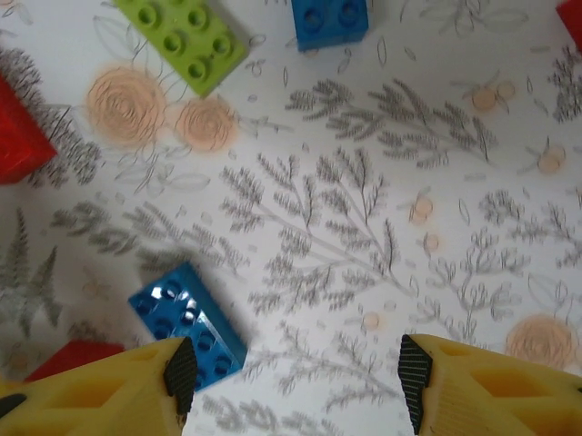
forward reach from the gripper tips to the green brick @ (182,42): 0.112 m
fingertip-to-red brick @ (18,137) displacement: Left 0.130 m, up 0.036 m and forward 0.098 m
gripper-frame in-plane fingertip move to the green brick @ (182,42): Left 0.051 m and up 0.076 m
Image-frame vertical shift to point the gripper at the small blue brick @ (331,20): Up
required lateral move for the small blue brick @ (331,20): Right
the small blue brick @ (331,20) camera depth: 0.153 m
